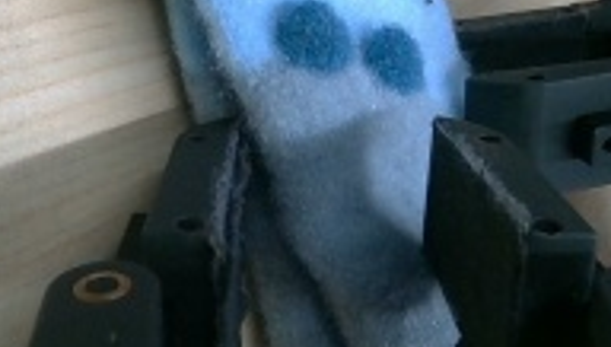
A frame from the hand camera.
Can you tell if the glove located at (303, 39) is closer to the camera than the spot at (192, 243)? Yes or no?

No.

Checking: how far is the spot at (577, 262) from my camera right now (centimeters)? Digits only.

6.9

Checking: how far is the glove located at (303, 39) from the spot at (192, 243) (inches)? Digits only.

1.5

